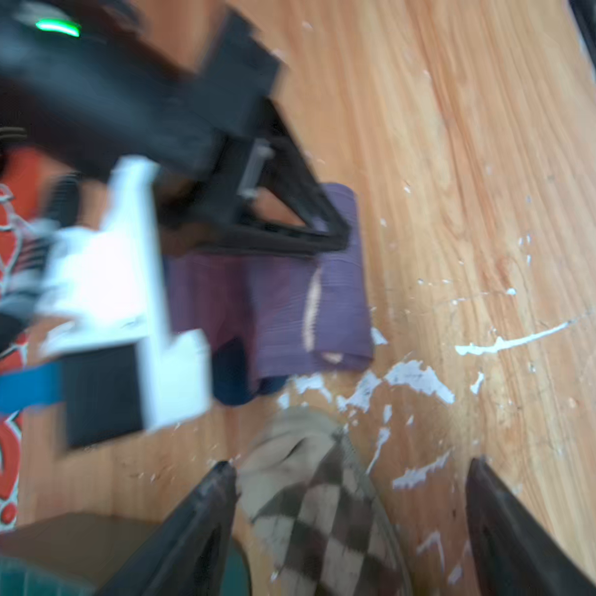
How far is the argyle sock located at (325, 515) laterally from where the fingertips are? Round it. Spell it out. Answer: left one centimetre
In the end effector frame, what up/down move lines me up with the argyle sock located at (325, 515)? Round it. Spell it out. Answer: down eleven centimetres
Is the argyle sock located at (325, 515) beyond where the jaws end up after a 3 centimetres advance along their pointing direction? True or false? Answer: true
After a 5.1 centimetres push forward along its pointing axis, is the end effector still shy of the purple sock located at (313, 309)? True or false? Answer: true
